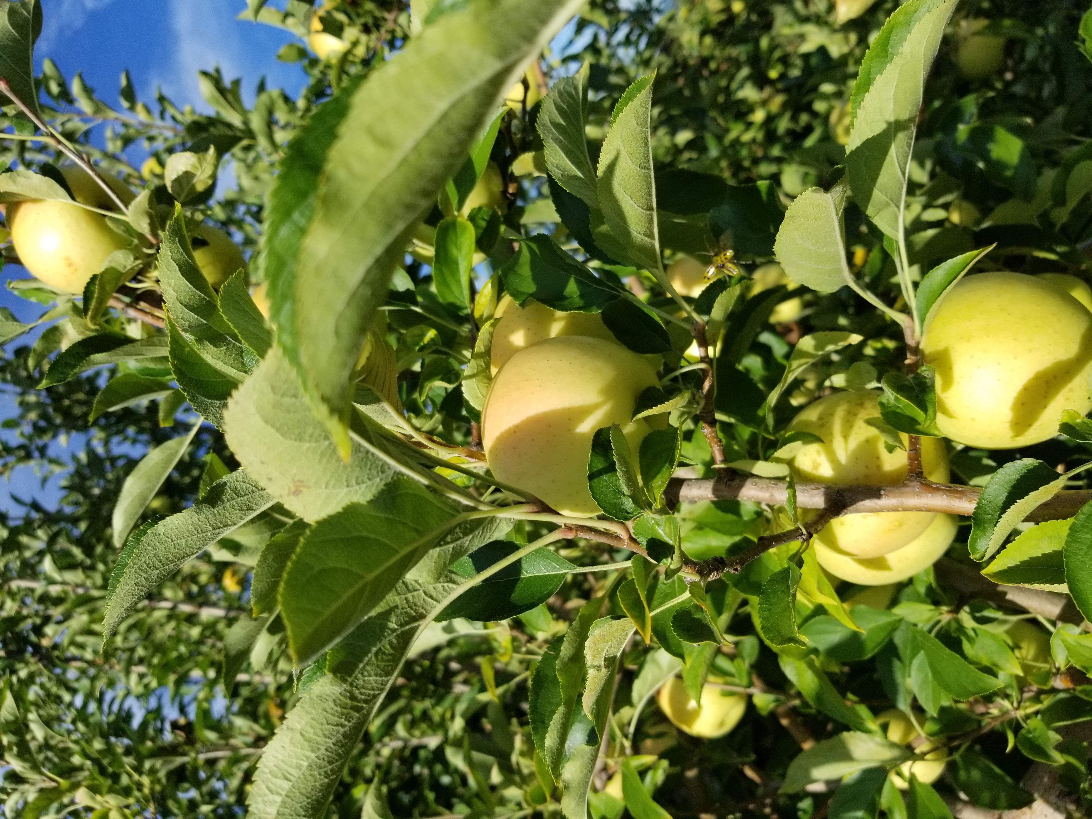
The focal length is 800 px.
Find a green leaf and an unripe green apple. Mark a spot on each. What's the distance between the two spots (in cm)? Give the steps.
Green leaf: at (631, 177), depth ≈ 29.0 cm
Unripe green apple: at (560, 414), depth ≈ 33.1 cm
Offset across the image ≈ 9.0 cm
Depth offset = 33.1 - 29.0 = 4.1 cm
Distance = √(offset across the image² + depth offset²) = √(9.0² + 4.1²) = 9.9 cm
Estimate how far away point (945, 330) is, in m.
0.35
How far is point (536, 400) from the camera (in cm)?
33.3
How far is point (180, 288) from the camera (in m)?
0.29
